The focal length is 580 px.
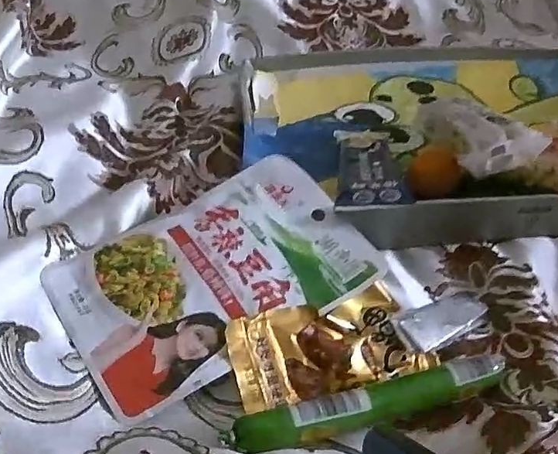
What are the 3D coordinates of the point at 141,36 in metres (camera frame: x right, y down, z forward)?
(-0.134, -0.197, 0.559)

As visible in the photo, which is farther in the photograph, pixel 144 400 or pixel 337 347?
pixel 337 347

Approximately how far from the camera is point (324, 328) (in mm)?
271

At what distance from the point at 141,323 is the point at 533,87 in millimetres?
443

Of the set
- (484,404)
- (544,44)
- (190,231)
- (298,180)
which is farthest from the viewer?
(544,44)

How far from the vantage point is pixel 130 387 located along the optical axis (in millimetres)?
242

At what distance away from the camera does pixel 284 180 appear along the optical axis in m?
0.324

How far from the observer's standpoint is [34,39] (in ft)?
1.828

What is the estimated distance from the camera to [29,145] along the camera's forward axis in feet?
1.118

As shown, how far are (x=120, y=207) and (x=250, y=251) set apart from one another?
0.083 metres

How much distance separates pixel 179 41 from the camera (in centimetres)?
54.5

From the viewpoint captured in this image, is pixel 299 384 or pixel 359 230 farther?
pixel 359 230

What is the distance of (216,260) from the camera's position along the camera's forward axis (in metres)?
0.285

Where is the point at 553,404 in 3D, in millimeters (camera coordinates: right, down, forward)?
(138, 81, 253)

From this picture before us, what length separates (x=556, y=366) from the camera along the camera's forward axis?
0.267 metres

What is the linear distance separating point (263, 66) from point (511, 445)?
39.4 cm

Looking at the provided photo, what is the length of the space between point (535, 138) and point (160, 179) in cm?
22.8

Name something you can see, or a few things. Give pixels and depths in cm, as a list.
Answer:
- small silver packet [440,322]: 28.1 cm
- gold packet [316,359]: 26.2 cm
- grey tray [534,220]: 33.2 cm
- green sausage stick [370,403]: 24.0 cm
- floral satin cover [91,29]: 57.3 cm
